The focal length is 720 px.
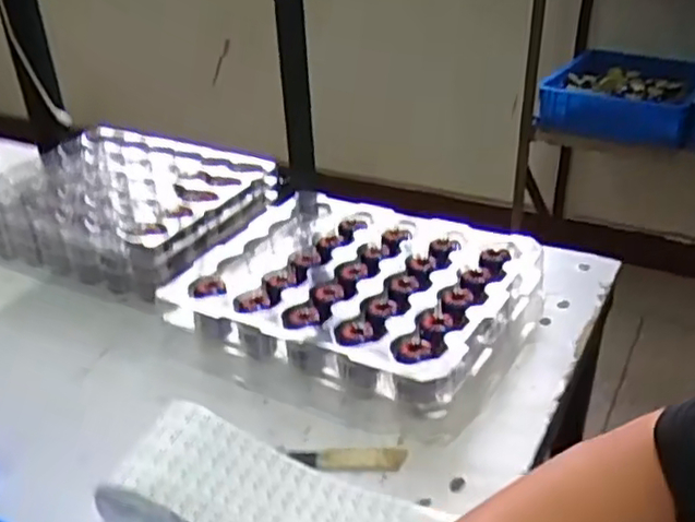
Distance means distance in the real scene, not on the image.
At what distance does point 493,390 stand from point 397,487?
0.467 ft

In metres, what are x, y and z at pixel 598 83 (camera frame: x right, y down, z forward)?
(0.577, -0.406, 1.684)

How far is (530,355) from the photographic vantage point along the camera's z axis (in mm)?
662

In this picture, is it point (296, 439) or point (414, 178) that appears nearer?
point (296, 439)

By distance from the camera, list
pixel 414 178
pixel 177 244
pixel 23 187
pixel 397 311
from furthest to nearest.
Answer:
1. pixel 414 178
2. pixel 23 187
3. pixel 177 244
4. pixel 397 311

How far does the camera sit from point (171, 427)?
0.528 meters

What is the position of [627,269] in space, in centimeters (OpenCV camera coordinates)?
(80.0, 2.4, 206.0)

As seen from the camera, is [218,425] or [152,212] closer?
[218,425]

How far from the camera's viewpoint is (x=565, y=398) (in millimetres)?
622

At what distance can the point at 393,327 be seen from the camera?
0.616 metres

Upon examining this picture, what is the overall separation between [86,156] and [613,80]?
4.174ft

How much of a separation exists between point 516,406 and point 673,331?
1429mm

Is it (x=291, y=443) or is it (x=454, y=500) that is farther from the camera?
(x=291, y=443)

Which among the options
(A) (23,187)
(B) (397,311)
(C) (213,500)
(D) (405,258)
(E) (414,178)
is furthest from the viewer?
(E) (414,178)

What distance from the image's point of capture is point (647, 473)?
0.366 metres

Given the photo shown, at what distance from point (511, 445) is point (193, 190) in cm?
48.1

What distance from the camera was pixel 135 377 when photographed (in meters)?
0.676

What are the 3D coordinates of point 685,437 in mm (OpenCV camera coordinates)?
(171, 89, 359)

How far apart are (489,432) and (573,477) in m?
0.209

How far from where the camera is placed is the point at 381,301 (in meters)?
0.659

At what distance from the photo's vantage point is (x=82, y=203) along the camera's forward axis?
85.2cm

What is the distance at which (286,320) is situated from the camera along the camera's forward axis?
0.638m

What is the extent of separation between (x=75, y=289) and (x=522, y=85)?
1.909 metres
